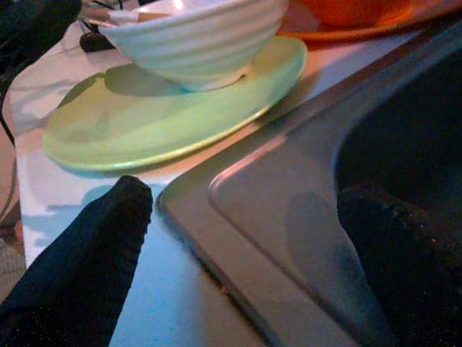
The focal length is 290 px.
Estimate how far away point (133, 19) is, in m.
0.223
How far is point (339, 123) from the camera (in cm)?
16.9
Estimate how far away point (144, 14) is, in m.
0.231
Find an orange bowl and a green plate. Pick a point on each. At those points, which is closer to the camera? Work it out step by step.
Orange bowl: at (333, 12), depth: about 27.7 cm
Green plate: at (125, 118), depth: about 23.1 cm
Depths: 23.1 < 27.7
Closer to the camera: green plate
